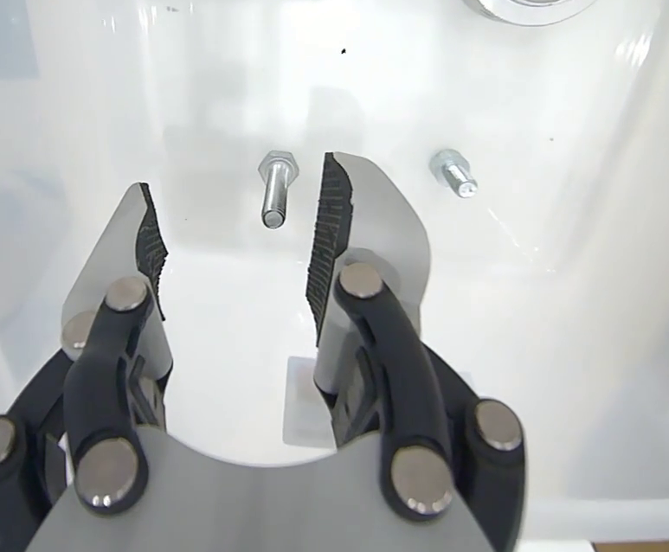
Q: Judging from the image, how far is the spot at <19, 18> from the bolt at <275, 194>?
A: approx. 0.108 metres
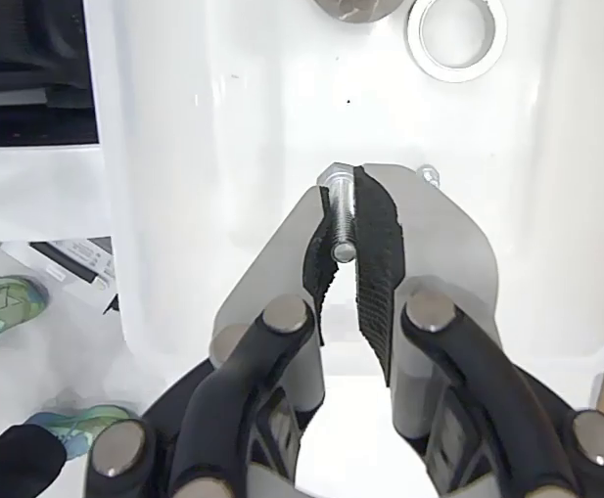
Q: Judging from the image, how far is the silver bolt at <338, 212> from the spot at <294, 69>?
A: approx. 0.138 metres
